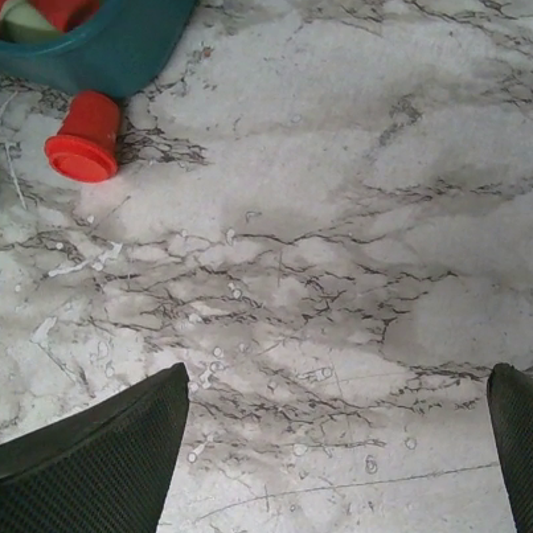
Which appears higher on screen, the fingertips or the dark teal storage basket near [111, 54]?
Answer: In the photo, the dark teal storage basket near [111, 54] appears higher than the fingertips.
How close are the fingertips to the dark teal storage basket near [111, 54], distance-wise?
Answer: The distance separating the dark teal storage basket near [111, 54] from the fingertips is 22.1 centimetres.
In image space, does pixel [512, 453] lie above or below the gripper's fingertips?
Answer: Pixel [512, 453] appears below the gripper's fingertips in the camera image.
